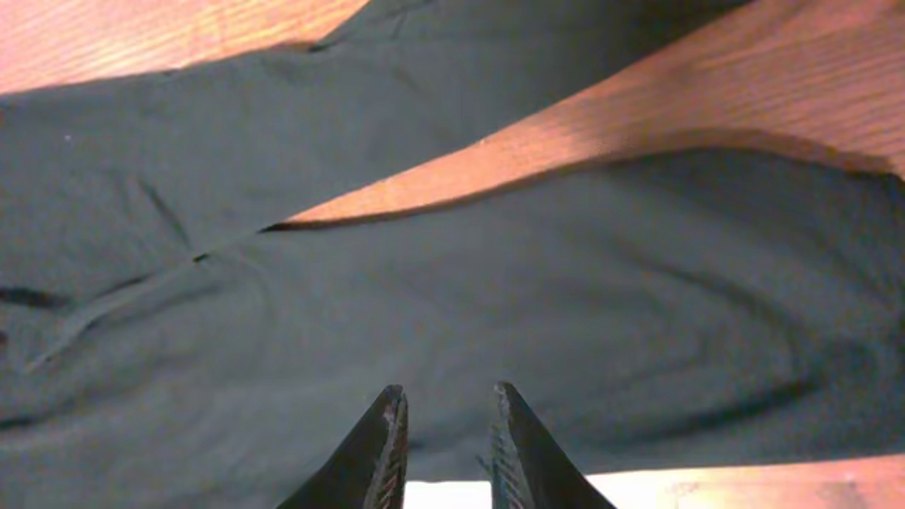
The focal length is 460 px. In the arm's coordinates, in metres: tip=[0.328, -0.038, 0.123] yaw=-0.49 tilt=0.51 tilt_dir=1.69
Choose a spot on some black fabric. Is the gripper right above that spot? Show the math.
Black fabric: pixel (668, 287)
Going straight down, the gripper lands at: (533, 319)
Error right in the image: about 0.059 m
Error up in the image: about 0.018 m
Image right, in the arm's axes = (cos(yaw), sin(yaw)) = (cos(-0.49), sin(-0.49)) = (0.882, -0.471)
Image up, in the arm's axes = (-sin(yaw), cos(yaw)) = (0.471, 0.882)
Move = error right * image right + error up * image up = 0.059 * (0.882, -0.471) + 0.018 * (0.471, 0.882) = (0.061, -0.012) m
Target = tip + move = (0.328, -0.038) + (0.061, -0.012) = (0.389, -0.050) m
Length of the move = sqrt(0.061^2 + (-0.012)^2) = 0.062 m
Lined up (within 0.02 m)? 0.062 >= 0.02, so no
